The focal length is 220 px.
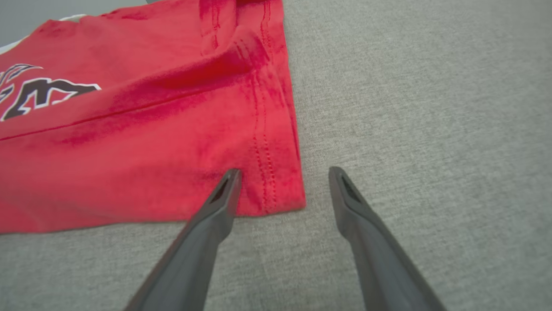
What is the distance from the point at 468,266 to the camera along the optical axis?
89 mm

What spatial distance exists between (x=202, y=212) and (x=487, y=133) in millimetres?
150

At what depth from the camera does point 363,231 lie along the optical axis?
72mm

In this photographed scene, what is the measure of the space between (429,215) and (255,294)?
0.085 metres

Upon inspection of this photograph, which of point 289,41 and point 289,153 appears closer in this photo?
point 289,153

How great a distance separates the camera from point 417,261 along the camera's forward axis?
0.091 metres

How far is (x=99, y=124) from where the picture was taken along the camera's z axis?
129mm

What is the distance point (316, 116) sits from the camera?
13.0 centimetres

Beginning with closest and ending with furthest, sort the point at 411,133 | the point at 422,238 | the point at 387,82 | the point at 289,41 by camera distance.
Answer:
the point at 422,238
the point at 411,133
the point at 387,82
the point at 289,41

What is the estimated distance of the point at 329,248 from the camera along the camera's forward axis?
96mm

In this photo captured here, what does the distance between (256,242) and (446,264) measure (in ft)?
0.268

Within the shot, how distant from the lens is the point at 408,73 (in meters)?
0.142

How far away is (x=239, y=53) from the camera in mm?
130

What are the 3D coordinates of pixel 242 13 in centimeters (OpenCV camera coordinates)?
(-3.0, -12.4, 19.0)

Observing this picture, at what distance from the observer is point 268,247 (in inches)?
3.88

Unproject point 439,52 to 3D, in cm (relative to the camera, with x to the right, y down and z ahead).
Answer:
(11.5, -7.2, 15.0)

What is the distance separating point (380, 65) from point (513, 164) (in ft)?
0.303

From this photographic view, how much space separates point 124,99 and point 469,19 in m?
0.261

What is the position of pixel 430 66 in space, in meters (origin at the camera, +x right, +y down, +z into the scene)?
(0.103, -0.059, 0.144)

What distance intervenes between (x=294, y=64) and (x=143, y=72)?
0.114 meters

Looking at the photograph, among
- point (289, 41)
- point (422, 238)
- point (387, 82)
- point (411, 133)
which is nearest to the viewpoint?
point (422, 238)

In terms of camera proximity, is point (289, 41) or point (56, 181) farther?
point (289, 41)

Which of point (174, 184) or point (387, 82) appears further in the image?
point (387, 82)
